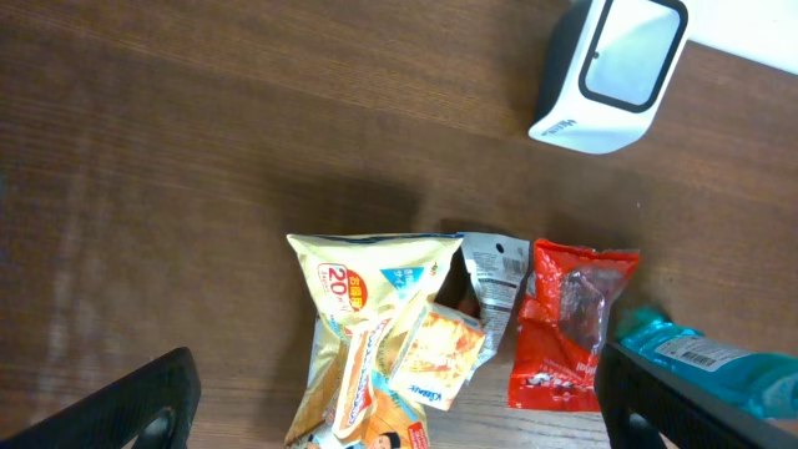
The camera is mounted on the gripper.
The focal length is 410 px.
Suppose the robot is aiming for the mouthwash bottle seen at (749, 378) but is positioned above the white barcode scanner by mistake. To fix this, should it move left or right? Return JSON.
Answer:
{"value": "right"}
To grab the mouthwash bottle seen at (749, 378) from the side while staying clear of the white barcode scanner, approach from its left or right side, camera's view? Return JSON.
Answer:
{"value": "right"}
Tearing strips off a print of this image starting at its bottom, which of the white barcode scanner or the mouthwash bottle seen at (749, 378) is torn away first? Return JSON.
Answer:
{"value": "the mouthwash bottle"}
